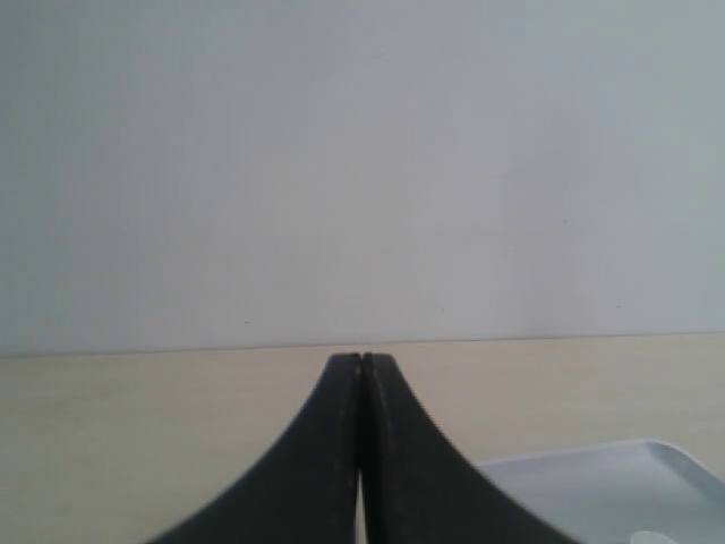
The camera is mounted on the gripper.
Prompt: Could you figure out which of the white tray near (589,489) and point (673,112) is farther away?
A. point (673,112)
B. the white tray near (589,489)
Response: A. point (673,112)

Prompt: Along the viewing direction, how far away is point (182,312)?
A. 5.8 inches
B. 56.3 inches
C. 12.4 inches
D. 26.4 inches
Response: D. 26.4 inches

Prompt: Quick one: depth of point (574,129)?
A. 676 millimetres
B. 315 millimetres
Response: A. 676 millimetres

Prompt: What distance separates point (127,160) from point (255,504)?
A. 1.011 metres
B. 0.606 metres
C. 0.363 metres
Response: B. 0.606 metres

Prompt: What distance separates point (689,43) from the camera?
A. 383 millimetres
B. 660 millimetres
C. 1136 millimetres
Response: B. 660 millimetres

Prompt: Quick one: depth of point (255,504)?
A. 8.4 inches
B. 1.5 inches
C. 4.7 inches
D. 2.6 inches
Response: D. 2.6 inches

